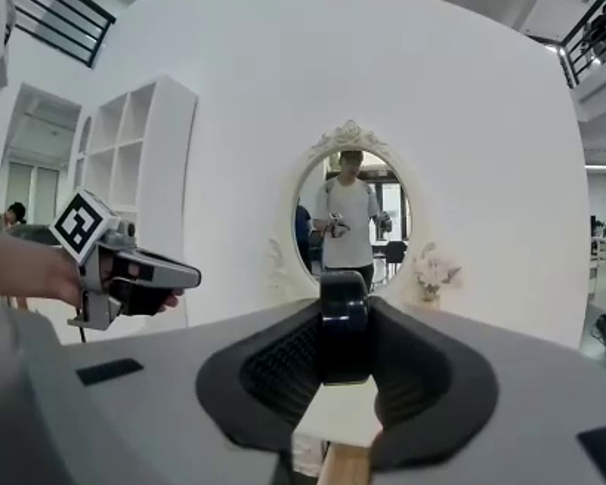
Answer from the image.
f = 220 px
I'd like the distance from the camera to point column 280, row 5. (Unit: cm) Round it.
It's 82 cm away.
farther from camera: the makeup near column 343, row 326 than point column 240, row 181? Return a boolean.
False
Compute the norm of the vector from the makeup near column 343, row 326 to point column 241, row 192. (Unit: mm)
938 mm or so.
